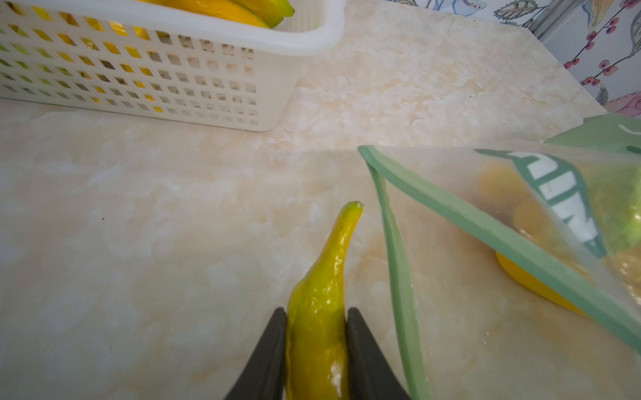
Going straight from the surface at (x=255, y=66) to the surface at (x=449, y=24) covers 46.6 centimeters.
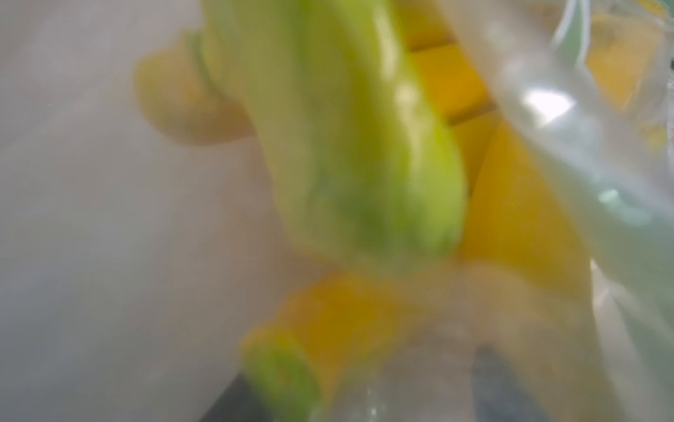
Going straight from the surface at (x=25, y=313) to the surface at (x=11, y=21) covers 15.0 centimeters.
